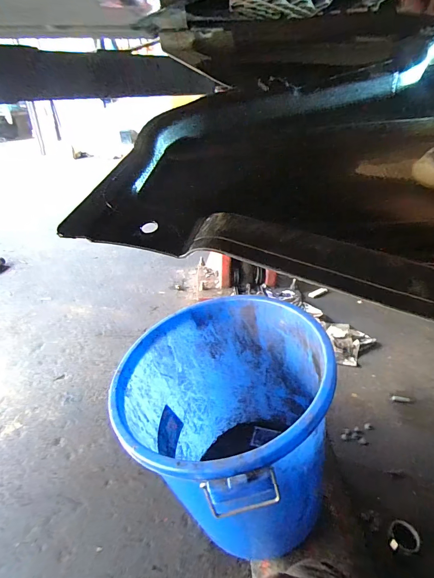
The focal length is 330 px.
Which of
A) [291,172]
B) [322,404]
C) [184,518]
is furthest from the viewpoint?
[184,518]

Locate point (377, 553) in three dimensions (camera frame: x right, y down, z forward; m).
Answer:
(0.358, 0.591, 0.725)

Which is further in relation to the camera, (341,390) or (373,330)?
(373,330)

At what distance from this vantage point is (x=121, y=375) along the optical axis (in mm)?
630

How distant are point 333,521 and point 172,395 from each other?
0.476 m

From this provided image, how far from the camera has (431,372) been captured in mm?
1223

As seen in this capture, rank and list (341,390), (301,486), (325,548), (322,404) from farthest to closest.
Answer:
1. (341,390)
2. (325,548)
3. (301,486)
4. (322,404)

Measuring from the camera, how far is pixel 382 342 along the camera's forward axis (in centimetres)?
137.7

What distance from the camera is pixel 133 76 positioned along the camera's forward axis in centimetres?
93.6

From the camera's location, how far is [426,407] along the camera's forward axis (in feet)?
3.545

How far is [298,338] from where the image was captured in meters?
0.695

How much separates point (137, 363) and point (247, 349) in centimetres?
28.6

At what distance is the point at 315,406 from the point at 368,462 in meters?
0.617

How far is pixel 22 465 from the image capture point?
2.900 ft

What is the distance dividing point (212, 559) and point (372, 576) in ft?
1.130

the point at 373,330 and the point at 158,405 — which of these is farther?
the point at 373,330

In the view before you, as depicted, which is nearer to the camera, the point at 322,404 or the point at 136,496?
the point at 322,404

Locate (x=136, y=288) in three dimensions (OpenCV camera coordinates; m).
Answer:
(-0.426, -0.004, 1.713)

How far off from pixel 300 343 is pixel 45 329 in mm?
1152

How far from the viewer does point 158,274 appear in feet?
6.235

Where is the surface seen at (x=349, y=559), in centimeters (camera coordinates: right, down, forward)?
(28.9, 59.0, 70.9)

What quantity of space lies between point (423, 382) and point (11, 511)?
1.315 meters

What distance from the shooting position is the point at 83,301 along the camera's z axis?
1.617 metres
